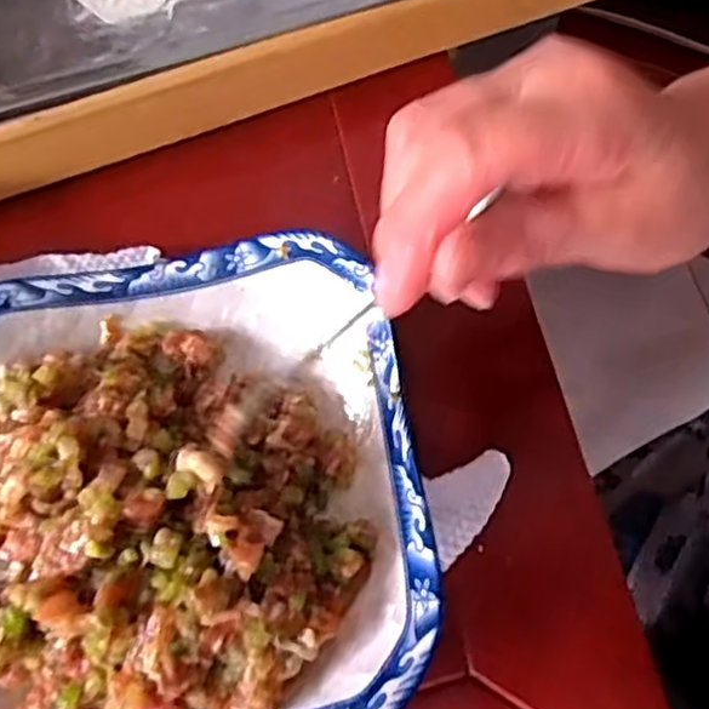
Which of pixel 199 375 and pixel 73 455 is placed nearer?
pixel 73 455

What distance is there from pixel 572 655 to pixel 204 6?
358 millimetres

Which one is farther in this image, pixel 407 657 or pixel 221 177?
pixel 221 177

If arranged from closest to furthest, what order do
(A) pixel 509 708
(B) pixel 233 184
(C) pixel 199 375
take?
(A) pixel 509 708
(C) pixel 199 375
(B) pixel 233 184

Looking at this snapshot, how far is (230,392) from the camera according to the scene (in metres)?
0.32

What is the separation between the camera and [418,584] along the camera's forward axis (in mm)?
280

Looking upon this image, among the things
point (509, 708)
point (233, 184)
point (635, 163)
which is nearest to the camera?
point (635, 163)

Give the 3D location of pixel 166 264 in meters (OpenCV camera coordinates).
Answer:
(-0.076, -0.039, 0.336)

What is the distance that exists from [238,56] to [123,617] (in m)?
0.23

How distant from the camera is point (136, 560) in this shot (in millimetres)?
278

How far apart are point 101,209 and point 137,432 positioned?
136mm

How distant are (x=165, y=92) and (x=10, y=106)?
0.07m

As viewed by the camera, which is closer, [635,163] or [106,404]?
[635,163]

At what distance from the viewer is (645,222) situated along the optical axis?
0.685ft

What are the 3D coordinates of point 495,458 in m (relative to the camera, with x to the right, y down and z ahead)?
(0.056, 0.039, 0.310)

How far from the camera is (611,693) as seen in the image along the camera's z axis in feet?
0.97

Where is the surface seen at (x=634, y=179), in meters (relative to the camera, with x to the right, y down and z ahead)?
(0.076, -0.048, 0.200)

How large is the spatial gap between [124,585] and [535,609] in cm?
14.6

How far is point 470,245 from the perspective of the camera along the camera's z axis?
7.65 inches

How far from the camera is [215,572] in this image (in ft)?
0.90

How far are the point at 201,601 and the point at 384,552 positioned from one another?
6.5 centimetres

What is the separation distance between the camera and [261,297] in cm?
33.3

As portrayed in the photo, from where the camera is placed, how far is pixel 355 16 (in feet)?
1.16
